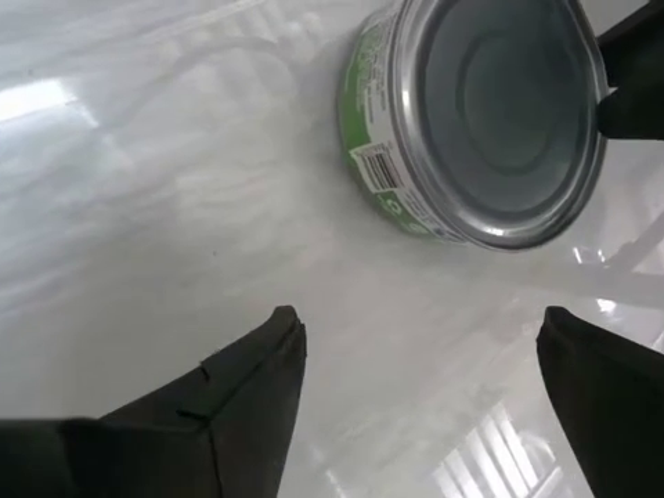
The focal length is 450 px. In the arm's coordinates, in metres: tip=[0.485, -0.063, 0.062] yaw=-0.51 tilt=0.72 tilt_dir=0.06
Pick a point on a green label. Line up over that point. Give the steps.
Green label: pixel (500, 119)
Where the gripper would land: (330, 314)
Offset right in the picture: about 0.034 m
Offset up in the picture: about 0.059 m
Picture right, in the arm's axes = (cos(yaw), sin(yaw)) = (cos(-0.51), sin(-0.51)) = (0.873, -0.488)
Picture up, in the arm's axes = (-sin(yaw), cos(yaw)) = (0.488, 0.873)
Move = offset right * picture right + offset up * picture up = 0.034 * (0.873, -0.488) + 0.059 * (0.488, 0.873) = (0.058, 0.035) m
New position = tip + move = (0.485, -0.063) + (0.058, 0.035) = (0.543, -0.028) m
Length of the move = sqrt(0.058^2 + 0.035^2) = 0.068 m
Lined up already (within 0.02 m)? 0.068 >= 0.02, so no
